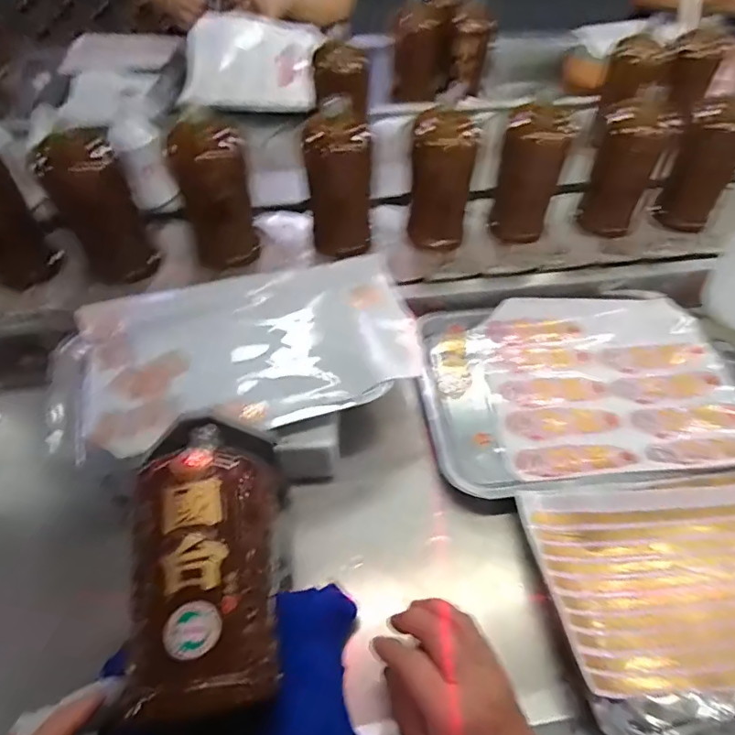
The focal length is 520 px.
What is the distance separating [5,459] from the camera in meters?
0.499

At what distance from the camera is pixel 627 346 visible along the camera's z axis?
0.585m

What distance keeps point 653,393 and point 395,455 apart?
0.292 meters

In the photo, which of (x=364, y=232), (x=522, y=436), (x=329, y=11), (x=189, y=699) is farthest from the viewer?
(x=329, y=11)

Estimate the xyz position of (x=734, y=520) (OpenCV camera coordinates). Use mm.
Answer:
(325, 136, 431)

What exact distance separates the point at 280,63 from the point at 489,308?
699 mm

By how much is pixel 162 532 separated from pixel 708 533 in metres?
0.440

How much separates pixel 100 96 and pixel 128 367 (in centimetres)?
72.1

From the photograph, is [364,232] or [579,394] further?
[364,232]

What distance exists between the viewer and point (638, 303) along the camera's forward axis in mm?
626

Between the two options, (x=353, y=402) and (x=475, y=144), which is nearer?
(x=353, y=402)

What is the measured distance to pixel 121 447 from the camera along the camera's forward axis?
0.460 metres

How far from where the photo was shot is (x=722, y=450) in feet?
1.575

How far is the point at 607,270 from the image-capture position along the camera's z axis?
66.9 centimetres

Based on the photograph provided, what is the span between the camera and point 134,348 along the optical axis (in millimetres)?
536

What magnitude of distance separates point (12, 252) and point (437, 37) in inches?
30.93

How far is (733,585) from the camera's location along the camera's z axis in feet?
1.344

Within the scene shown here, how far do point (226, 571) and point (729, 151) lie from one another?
2.505 ft

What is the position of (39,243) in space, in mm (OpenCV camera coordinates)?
(-402, -149, 672)

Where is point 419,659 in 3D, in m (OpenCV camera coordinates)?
(0.034, 0.187, 0.316)

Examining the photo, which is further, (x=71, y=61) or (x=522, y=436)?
(x=71, y=61)

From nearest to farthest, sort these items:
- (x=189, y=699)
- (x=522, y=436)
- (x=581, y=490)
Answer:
(x=189, y=699) < (x=581, y=490) < (x=522, y=436)

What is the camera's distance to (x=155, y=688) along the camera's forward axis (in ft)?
0.887
